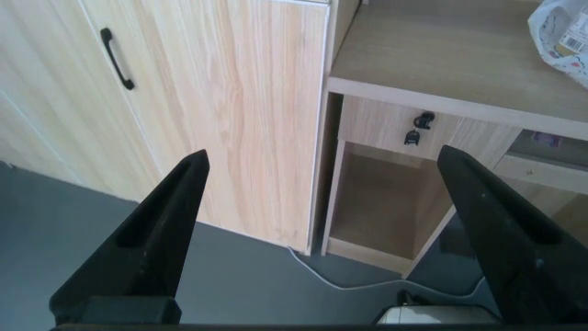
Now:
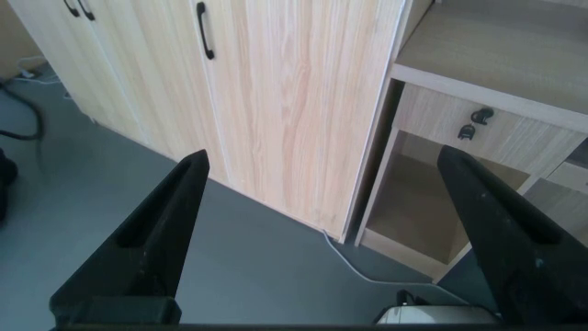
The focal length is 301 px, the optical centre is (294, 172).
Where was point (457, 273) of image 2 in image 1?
[424, 264]
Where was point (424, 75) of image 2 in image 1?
[361, 86]
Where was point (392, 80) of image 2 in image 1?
[330, 93]
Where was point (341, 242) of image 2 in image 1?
[307, 254]
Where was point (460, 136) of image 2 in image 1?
[406, 142]
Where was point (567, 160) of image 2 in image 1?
[507, 153]
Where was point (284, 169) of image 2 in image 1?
[235, 193]
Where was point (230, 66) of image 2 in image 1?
[154, 95]
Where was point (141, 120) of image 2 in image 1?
[67, 160]
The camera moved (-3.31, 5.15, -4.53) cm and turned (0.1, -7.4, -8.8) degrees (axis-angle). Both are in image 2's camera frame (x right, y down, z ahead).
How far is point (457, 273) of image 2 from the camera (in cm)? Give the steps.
Match in image 1: (424, 264)
Lens distortion: small
Corrected for the turn = (424, 264) rotated by (-0.1, 7.4, 8.8) degrees = (456, 294)
Shift in y = 294 - 273 = 21 px
Pixels from centre = 294 - 172 = 122 px
Depth = (focal length * move down - pixels from centre * move ahead) / shift = (301 * 5.15 - 122 * (-4.53)) / 21 = (1550.15 - (-552.66)) / 21 = 2102.81 / 21 = 100.1 cm
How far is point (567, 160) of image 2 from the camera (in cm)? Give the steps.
Match in image 1: (507, 153)
Lens distortion: small
Corrected for the turn = (507, 153) rotated by (-0.1, 7.4, 8.8) degrees = (572, 191)
Shift in y = 191 - 160 = 31 px
Pixels from centre = 191 - 172 = 19 px
Depth = (focal length * move down - pixels from centre * move ahead) / shift = (301 * 5.15 - 19 * (-4.53)) / 31 = (1550.15 - (-86.07)) / 31 = 1636.22 / 31 = 52.8 cm
